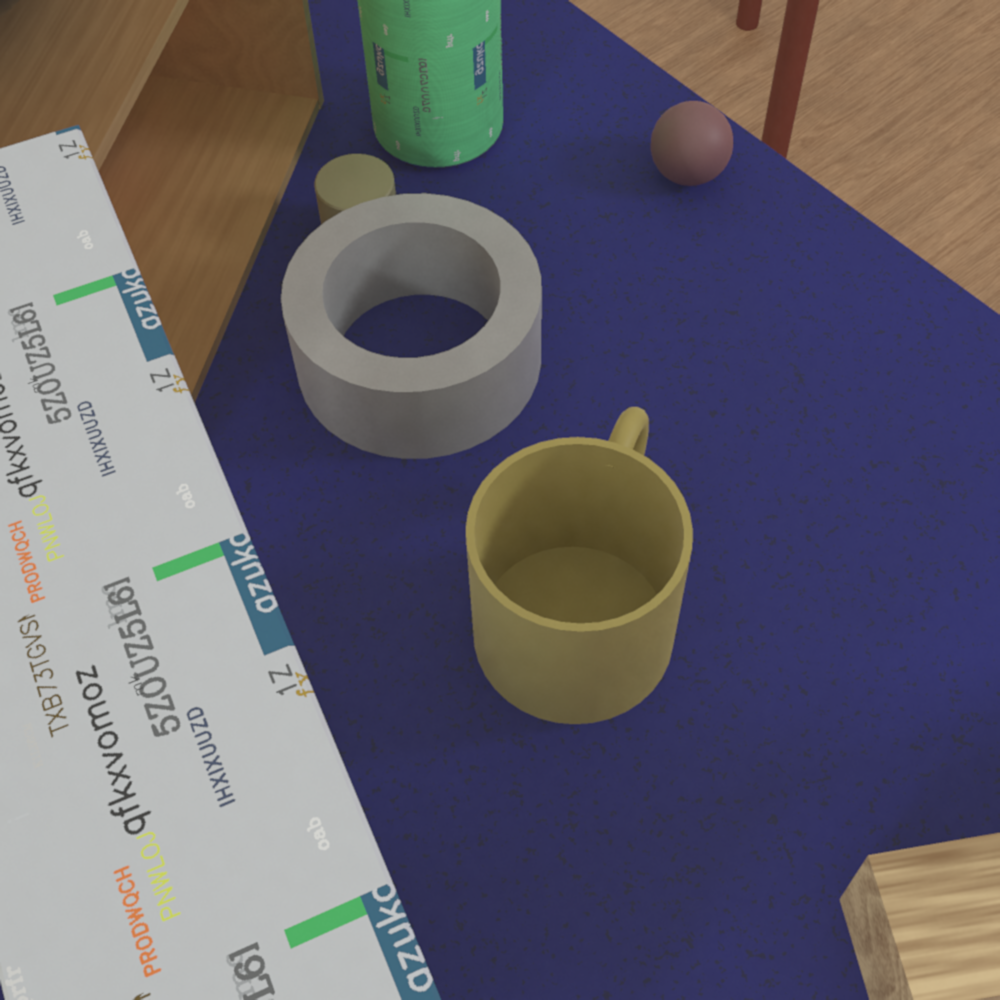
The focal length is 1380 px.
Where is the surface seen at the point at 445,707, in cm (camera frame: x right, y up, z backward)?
(-2.1, -8.0, -53.5)

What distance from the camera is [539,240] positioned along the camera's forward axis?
2.182ft

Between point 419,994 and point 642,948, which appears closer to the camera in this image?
point 419,994

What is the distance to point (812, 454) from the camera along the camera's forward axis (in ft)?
1.954

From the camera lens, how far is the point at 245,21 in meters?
0.679

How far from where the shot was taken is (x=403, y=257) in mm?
626

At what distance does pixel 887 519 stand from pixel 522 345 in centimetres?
16.9

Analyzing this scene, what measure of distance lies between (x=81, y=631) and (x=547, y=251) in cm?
45.9

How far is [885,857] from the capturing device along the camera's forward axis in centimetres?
45.1

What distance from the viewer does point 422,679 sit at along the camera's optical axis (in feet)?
1.778

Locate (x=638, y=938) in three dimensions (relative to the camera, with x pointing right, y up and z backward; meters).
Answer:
(0.049, -0.155, -0.487)

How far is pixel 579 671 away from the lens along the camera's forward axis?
491 mm

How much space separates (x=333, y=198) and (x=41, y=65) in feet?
0.512

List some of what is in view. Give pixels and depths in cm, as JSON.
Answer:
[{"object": "mug", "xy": [578, 566], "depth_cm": 56.3}]

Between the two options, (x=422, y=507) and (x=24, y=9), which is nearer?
(x=24, y=9)

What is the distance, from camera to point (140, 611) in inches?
9.32

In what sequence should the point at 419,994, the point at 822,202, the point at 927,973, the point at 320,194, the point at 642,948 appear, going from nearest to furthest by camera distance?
1. the point at 419,994
2. the point at 927,973
3. the point at 642,948
4. the point at 320,194
5. the point at 822,202

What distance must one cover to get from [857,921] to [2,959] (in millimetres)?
342
